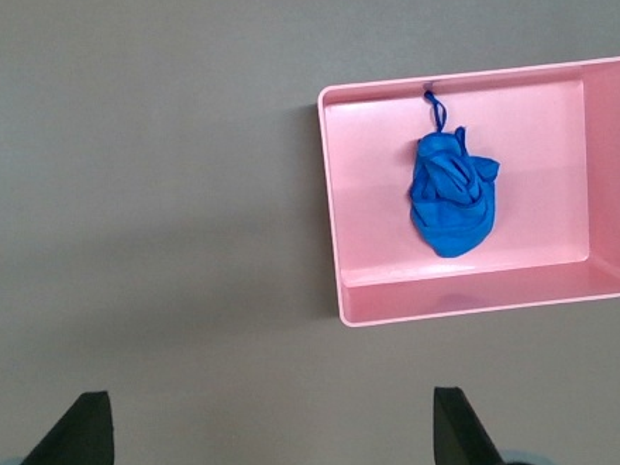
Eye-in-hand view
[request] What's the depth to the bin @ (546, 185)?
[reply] The bin @ (546, 185) sits about 62.8 cm away.
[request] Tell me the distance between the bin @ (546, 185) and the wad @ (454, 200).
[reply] I get 12.4 cm.
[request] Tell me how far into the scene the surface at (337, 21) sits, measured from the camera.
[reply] Maybe 58.5 cm.
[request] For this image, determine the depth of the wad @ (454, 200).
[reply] Somewhere near 59.1 cm.
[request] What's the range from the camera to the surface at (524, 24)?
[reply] It's about 58.9 cm away.
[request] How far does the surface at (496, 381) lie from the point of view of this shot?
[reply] Maybe 67.5 cm.
